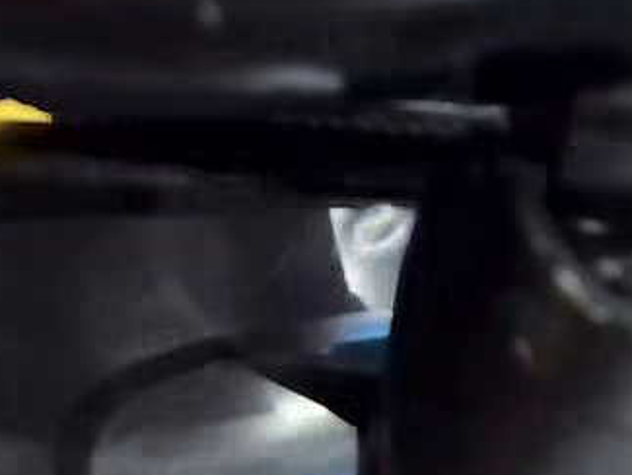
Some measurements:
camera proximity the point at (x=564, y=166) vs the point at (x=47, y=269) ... The point at (x=564, y=166).
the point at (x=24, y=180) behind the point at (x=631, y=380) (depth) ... 33 mm.
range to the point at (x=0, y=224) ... 74 mm.
